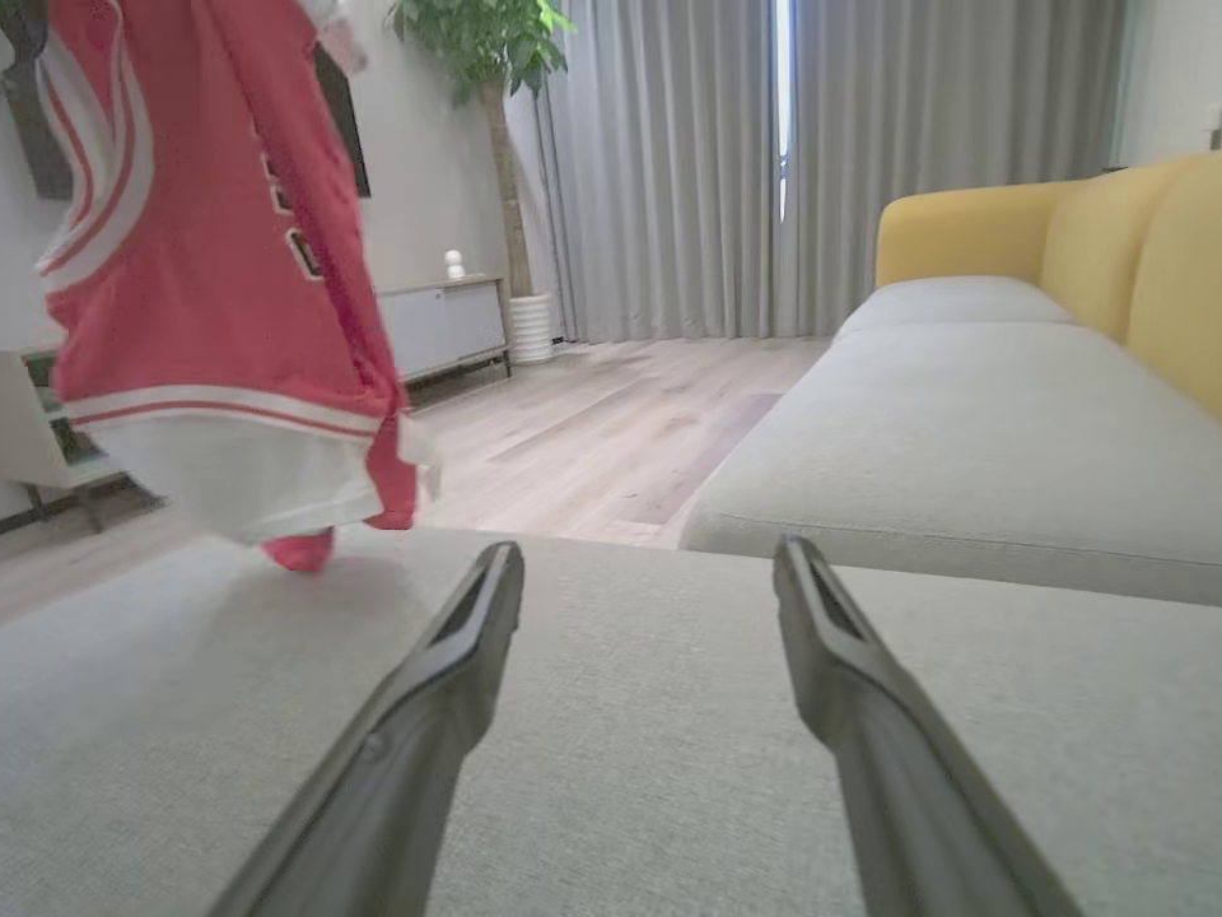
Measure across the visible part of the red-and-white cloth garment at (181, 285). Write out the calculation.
True size ≈ 15.9 cm
Edges: (47, 309), (366, 253)
Size in pixels = √((366 - 47)² + (309 - 253)²) = 324 px
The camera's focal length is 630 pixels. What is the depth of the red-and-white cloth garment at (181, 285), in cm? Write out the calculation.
Distance from the camera = focal length × true size / size in pixels = 630 × 15.9 / 324 = 30.9 cm
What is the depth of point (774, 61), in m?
3.135
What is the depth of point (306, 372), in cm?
34.0
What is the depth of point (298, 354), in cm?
33.6
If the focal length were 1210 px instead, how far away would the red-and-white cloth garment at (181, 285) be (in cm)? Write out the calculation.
Distance from the camera = focal length × true size / size in pixels = 1210 × 15.9 / 324 = 59.4 cm
